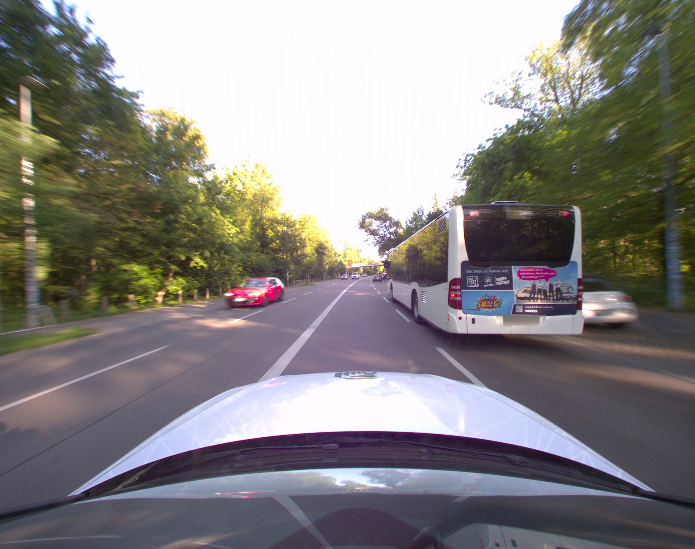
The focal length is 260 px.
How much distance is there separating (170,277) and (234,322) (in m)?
13.7

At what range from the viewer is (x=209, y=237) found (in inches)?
696

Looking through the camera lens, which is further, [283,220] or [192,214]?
[283,220]

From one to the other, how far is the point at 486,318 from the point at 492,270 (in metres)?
0.79

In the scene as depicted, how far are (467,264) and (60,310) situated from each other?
1690 cm

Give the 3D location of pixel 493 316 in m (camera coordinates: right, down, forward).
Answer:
(2.32, 0.70, 4.26)

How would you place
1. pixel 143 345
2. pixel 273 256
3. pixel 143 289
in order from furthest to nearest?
pixel 273 256 → pixel 143 289 → pixel 143 345

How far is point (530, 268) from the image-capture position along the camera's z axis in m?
4.26

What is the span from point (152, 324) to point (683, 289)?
756 inches

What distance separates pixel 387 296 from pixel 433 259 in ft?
38.4

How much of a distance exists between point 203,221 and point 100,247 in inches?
197

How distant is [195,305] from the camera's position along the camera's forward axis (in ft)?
49.1

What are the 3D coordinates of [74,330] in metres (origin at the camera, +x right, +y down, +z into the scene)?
(-7.89, 1.62, 7.37)

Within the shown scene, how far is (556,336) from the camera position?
425cm

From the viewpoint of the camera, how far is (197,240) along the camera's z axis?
16945 millimetres

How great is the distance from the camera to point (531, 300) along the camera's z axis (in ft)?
14.0

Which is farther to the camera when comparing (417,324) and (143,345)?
(417,324)

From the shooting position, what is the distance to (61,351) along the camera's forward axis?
5.71 m

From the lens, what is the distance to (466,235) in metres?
4.35

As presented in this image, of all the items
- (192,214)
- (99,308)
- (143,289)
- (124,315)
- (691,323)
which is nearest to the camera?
(691,323)

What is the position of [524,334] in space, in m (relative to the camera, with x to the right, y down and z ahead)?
(2.81, 1.00, 4.24)

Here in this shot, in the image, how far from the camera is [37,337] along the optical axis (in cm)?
658
